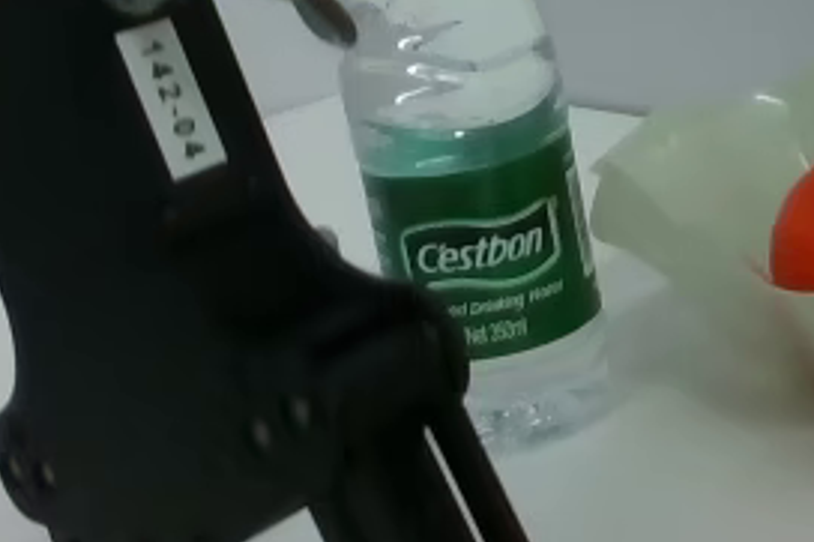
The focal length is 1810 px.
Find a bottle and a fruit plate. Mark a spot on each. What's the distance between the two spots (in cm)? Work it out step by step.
Bottle: pixel (450, 79), depth ≈ 47.5 cm
Fruit plate: pixel (698, 184), depth ≈ 57.1 cm
Difference across the image ≈ 8.1 cm
Depth difference = 57.1 − 47.5 = 9.6 cm
Total distance = √(difference across the image² + depth difference²) = √(8.1² + 9.6²) = 12.6 cm
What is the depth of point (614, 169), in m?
0.540
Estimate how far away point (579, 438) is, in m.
0.499
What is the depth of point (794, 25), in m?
0.723
